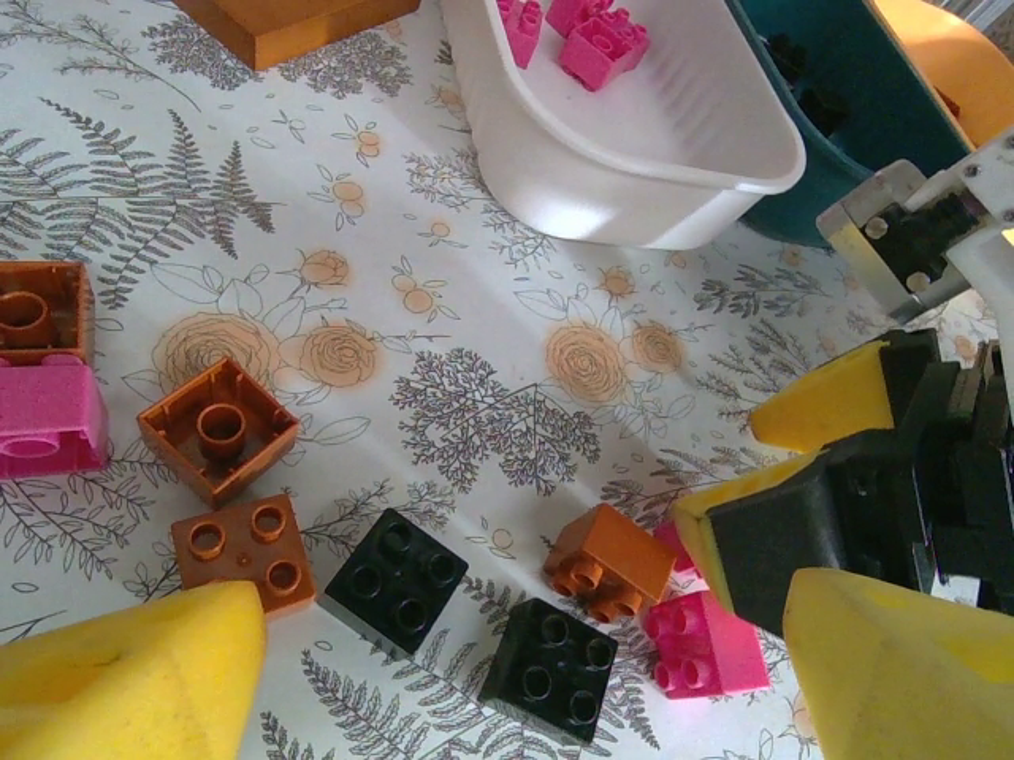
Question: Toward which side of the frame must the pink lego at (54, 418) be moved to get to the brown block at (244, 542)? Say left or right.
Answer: Right

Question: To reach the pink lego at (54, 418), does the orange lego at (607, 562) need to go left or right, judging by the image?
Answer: Left

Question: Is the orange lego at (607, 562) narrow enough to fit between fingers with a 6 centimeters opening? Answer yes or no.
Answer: Yes

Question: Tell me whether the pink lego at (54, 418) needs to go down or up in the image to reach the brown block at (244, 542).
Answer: Down

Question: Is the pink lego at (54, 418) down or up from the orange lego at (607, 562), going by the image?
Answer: Up

